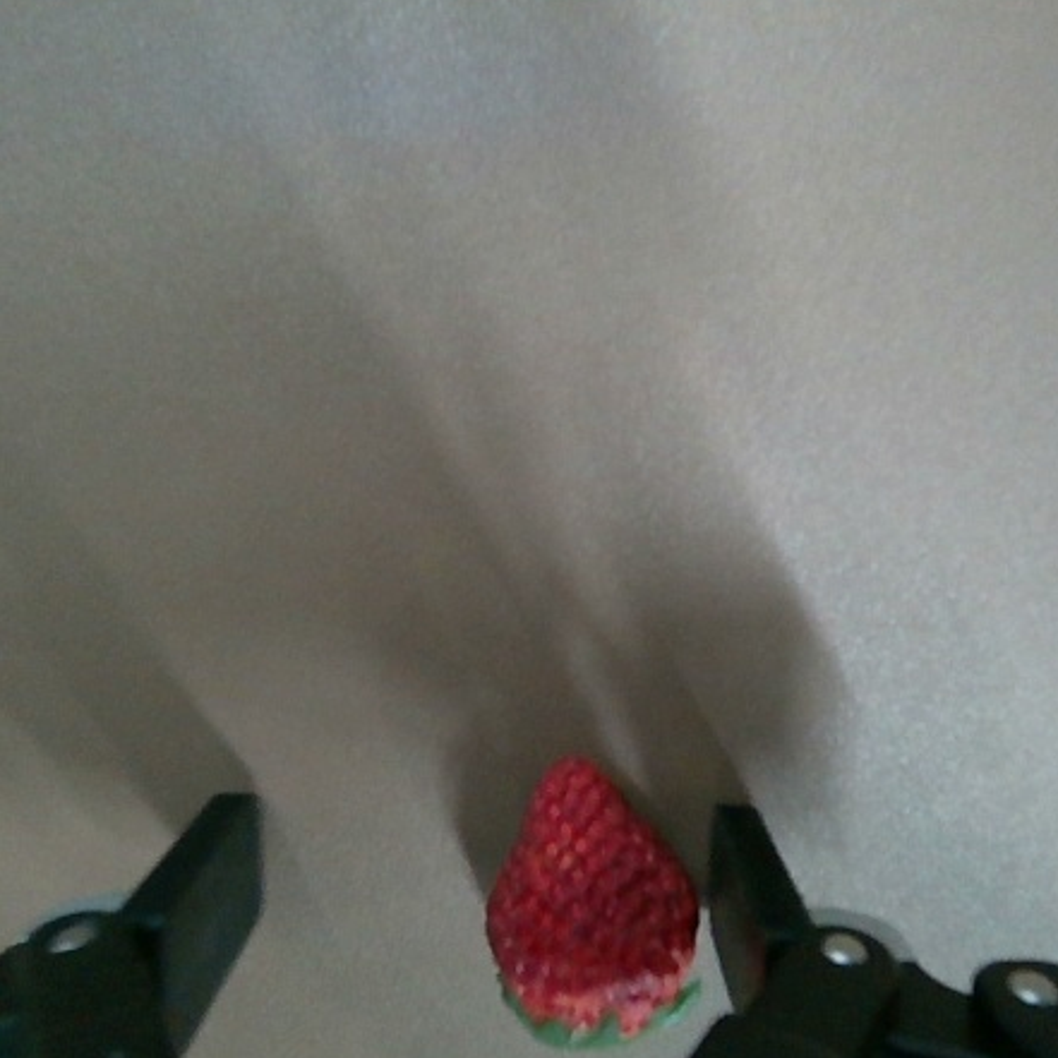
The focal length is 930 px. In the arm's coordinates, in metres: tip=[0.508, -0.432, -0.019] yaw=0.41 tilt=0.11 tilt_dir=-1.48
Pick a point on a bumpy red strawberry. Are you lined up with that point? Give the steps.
Bumpy red strawberry: at (591, 908)
Going straight down, the gripper lands at: (484, 868)
Gap right in the picture: about 0.019 m
Gap up in the picture: about 0.012 m, ignoring height (the point only appears below the landing spot because of the viewpoint)
Picture right, in the arm's axes = (cos(yaw), sin(yaw)) = (cos(0.41), sin(0.41)) = (0.917, 0.399)
Picture up, in the arm's axes = (-sin(yaw), cos(yaw)) = (-0.399, 0.917)
Move = gap right * picture right + gap up * picture up = 0.019 * (0.917, 0.399) + 0.012 * (-0.399, 0.917) = (0.013, 0.019) m
New position = tip + move = (0.508, -0.432) + (0.013, 0.019) = (0.521, -0.413) m
Distance to move = sqrt(0.013^2 + 0.019^2) = 0.023 m
Lined up (within 0.02 m)? 0.023 >= 0.02, so no
